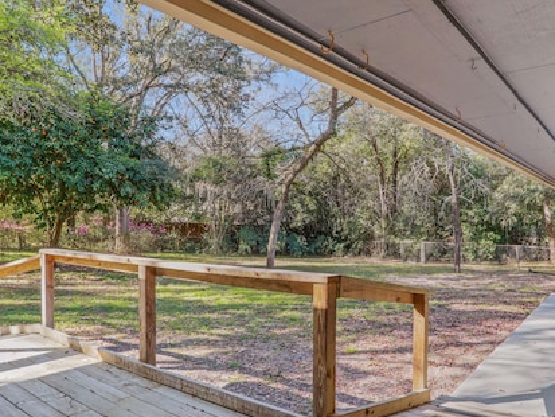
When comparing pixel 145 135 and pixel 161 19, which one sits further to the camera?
pixel 161 19

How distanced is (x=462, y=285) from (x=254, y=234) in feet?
27.2

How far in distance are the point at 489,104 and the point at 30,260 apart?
14.5 ft

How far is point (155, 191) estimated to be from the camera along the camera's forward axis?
11.2 m

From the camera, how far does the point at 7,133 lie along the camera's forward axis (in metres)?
9.04

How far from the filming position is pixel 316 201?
59.3 feet

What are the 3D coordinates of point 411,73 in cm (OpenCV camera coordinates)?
(91, -91, 311)

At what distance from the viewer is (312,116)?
12707mm

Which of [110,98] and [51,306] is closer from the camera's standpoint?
[51,306]

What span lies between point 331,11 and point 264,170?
1212 centimetres

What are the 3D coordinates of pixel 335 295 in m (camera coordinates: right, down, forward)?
(0.30, 0.45, 2.35)

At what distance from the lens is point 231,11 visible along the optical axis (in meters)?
2.07

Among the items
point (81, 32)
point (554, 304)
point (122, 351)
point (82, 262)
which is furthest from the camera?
point (81, 32)

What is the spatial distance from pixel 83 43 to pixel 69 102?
530cm

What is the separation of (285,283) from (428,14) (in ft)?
5.22

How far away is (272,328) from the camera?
634 centimetres

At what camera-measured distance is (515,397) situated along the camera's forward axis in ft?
12.1

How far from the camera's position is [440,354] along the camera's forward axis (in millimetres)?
5268

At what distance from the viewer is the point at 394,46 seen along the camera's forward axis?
2.66 m

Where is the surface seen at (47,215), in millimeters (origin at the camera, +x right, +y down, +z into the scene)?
(-5217, 175, 10383)

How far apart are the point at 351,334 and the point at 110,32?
1036 cm

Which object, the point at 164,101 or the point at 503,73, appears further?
the point at 164,101

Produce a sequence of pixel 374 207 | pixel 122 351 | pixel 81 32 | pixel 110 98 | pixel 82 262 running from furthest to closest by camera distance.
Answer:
pixel 374 207
pixel 110 98
pixel 81 32
pixel 122 351
pixel 82 262
